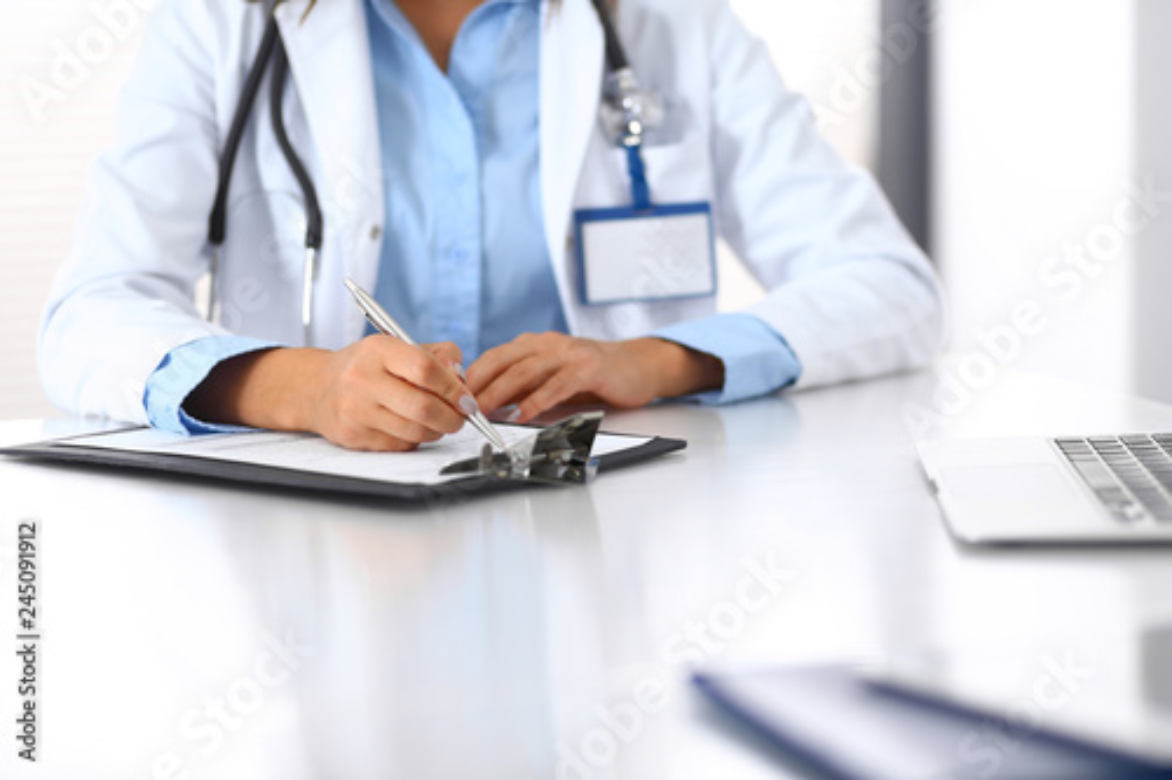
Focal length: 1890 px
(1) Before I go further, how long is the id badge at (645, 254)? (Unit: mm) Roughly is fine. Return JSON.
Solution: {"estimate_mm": 106}
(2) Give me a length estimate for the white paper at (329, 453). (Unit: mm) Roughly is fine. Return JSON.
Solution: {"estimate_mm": 321}
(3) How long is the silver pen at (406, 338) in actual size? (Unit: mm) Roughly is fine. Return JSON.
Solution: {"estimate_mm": 130}
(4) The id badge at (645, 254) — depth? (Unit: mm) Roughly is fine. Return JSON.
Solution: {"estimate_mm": 1469}
